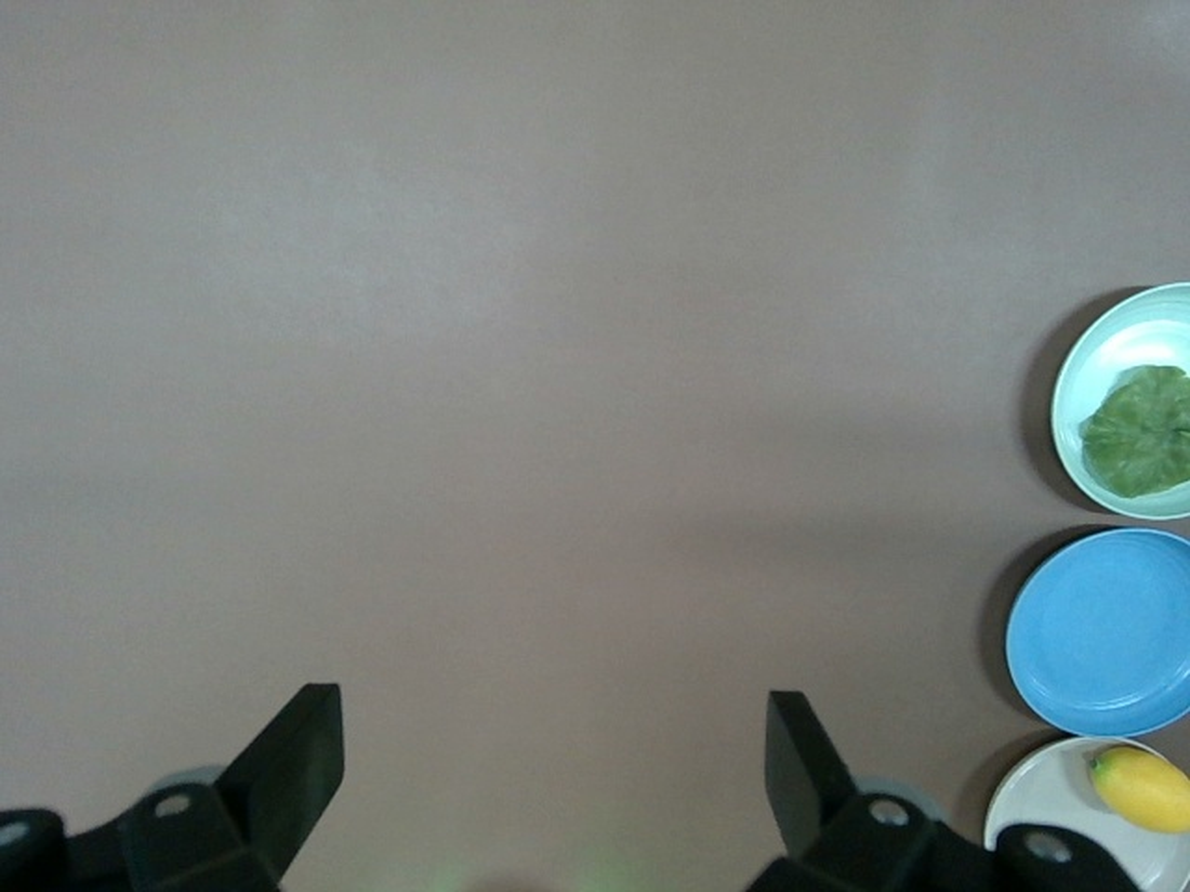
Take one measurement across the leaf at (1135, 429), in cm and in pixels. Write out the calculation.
True size ≈ 11.0 cm
Edge pixels: (1135, 368), (1135, 497)
Apparent size = 497 - 368 = 129 px
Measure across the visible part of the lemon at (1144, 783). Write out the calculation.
True size ≈ 6.3 cm
Edge pixels: (1130, 820), (1156, 754)
Apparent size = sqrt((1156 - 1130)^2 + (820 - 754)^2) = 71 px
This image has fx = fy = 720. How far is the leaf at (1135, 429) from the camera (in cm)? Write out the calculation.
Depth = focal length * true size / apparent size = 720 * 11.0 / 129 = 61.4 cm
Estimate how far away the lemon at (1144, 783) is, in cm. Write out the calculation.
Depth = focal length * true size / apparent size = 720 * 6.3 / 71 = 63.9 cm
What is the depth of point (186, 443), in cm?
64.4
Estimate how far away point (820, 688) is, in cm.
67.2
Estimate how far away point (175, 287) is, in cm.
62.0
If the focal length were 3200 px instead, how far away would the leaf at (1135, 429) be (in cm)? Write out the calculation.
Depth = focal length * true size / apparent size = 3200 * 11.0 / 129 = 272.9 cm
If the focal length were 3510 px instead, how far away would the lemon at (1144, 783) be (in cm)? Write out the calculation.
Depth = focal length * true size / apparent size = 3510 * 6.3 / 71 = 311.5 cm
